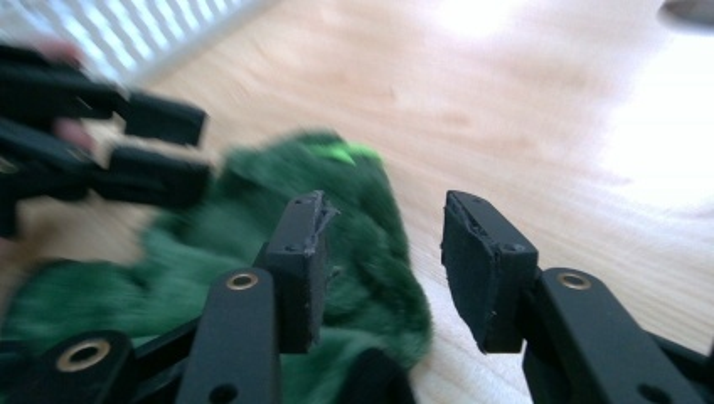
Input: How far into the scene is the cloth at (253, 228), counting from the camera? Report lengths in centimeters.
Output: 17.6 centimeters.
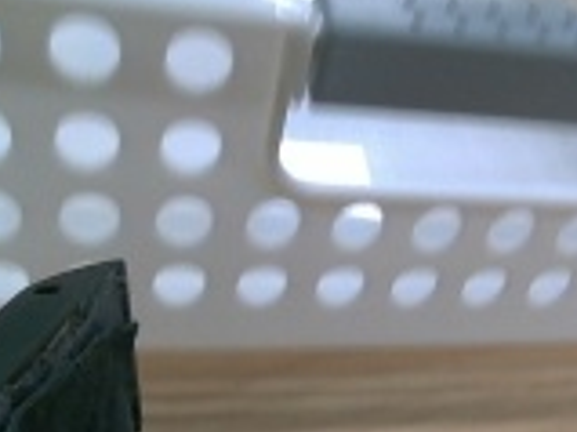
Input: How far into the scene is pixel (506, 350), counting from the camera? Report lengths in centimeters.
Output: 17.2 centimeters.
